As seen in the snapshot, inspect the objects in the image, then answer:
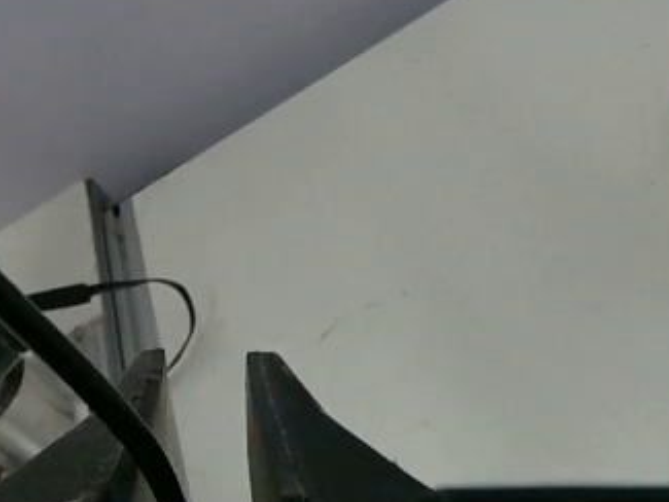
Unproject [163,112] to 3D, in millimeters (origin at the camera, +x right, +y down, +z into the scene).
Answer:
(-155, -126, 720)

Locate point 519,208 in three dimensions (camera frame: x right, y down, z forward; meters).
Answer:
(0.112, -0.026, 0.520)

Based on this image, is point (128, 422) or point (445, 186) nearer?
point (128, 422)

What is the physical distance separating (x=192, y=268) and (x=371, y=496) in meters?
0.543

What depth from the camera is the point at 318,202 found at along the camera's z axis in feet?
1.981

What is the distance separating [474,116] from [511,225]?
0.111 meters

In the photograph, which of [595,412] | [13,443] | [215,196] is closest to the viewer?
[595,412]

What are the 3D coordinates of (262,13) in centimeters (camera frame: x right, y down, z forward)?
(-6.2, -20.4, 69.1)

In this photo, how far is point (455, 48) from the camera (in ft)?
2.140

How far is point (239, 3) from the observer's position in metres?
0.679

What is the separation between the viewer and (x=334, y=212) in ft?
1.937

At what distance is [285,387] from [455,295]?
38.1cm

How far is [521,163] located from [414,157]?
0.080m

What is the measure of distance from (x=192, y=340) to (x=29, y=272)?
21.4 centimetres

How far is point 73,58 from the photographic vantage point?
2.179 feet

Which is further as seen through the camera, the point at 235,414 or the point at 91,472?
the point at 235,414

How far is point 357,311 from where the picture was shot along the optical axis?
20.50 inches

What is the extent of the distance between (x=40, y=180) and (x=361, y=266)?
1.154ft

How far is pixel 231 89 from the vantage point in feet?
2.384

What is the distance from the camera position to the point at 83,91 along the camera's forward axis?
68.6cm

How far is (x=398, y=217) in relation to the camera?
0.559 m

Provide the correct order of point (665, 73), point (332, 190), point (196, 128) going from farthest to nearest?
point (196, 128)
point (332, 190)
point (665, 73)

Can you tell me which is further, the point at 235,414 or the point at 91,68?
the point at 91,68
